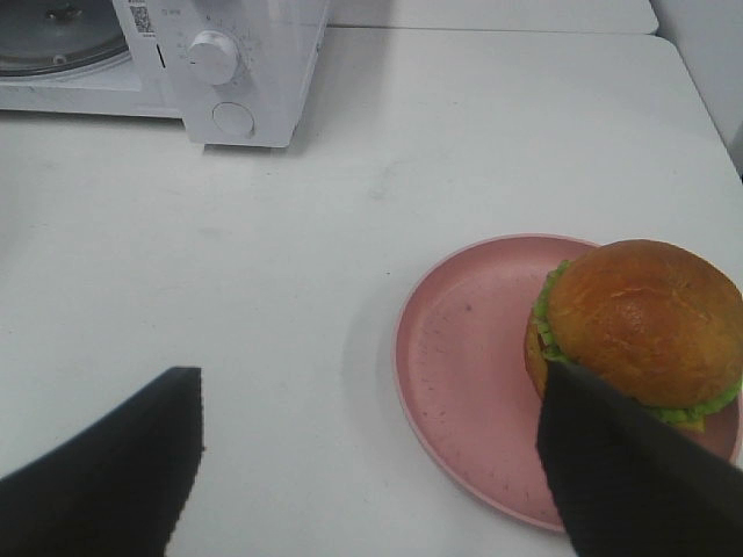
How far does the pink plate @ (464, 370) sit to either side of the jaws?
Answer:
6.8 cm to the right
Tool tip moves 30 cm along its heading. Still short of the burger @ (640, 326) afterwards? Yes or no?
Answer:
No
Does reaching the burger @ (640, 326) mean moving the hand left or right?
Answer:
Right
